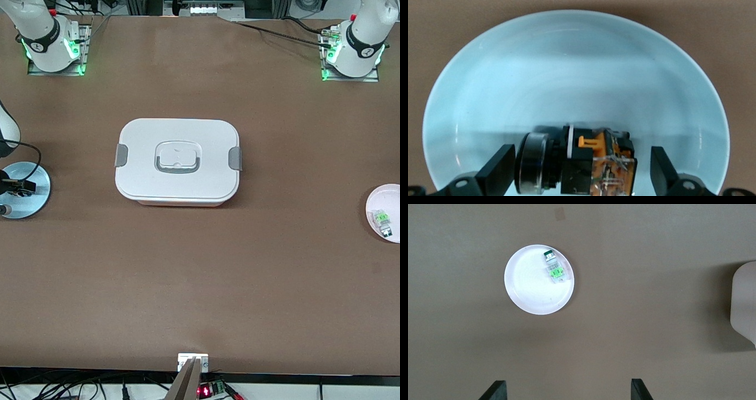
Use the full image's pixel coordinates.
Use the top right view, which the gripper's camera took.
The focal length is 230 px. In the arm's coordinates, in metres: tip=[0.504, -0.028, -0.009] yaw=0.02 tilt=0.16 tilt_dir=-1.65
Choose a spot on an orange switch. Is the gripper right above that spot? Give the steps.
Orange switch: at (580, 167)
Going straight down, the gripper lands at: (585, 151)
Gap right in the picture ≈ 0.000 m
Gap up in the picture ≈ 0.015 m (as if seen from straight overhead; perspective puts the point's pixel below the landing spot)
Picture right, in the arm's axes = (cos(yaw), sin(yaw)) = (cos(0.02), sin(0.02)) = (1.000, 0.020)
Picture up, in the arm's axes = (-sin(yaw), cos(yaw)) = (-0.020, 1.000)
Move = gap right × picture right + gap up × picture up = 0.000 × (1.000, 0.020) + 0.015 × (-0.020, 1.000) = (0.000, 0.015) m
New position = tip + move = (0.504, -0.028) + (0.000, 0.015) = (0.504, -0.013) m
Length of the move = √(0.000² + 0.015²) = 0.015 m
Lined up (within 0.02 m)? 0.015 < 0.02, so yes
